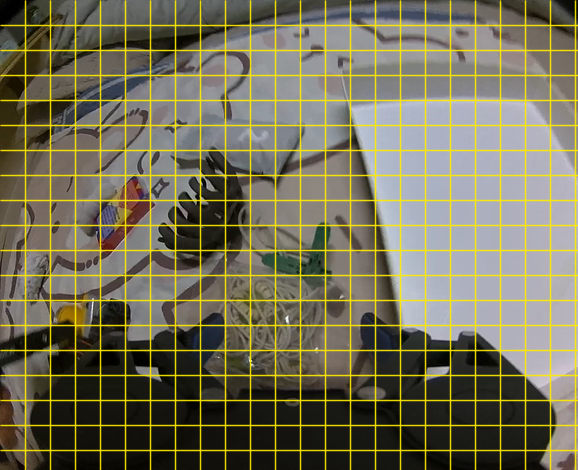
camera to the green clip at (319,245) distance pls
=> Looks like 0.190 metres.
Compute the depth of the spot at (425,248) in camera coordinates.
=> 0.192 metres from the camera.
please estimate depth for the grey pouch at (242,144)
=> Approximately 0.242 metres.
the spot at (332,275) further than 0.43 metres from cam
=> no
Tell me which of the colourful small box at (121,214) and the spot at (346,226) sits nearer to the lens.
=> The spot at (346,226) is nearer.
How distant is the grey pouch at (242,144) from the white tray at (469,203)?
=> Looks like 0.215 metres.
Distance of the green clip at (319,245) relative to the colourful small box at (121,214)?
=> Somewhere around 0.241 metres.
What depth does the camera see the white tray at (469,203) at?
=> About 0.193 metres from the camera.
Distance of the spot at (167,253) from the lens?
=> 0.245 metres from the camera.
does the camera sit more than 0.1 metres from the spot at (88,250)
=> yes
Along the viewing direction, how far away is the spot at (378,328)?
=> Estimated at 0.110 metres.
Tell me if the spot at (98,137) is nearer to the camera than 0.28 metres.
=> no
